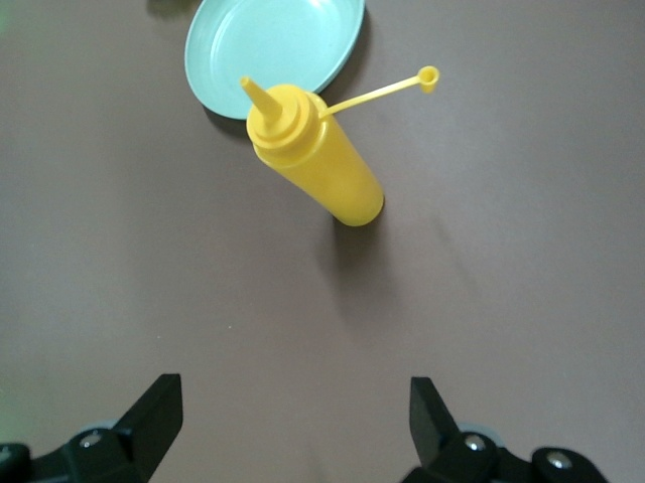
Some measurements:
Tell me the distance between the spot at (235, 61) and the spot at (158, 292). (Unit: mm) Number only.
257
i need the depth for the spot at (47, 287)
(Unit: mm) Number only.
458
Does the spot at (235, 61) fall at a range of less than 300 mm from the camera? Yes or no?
no
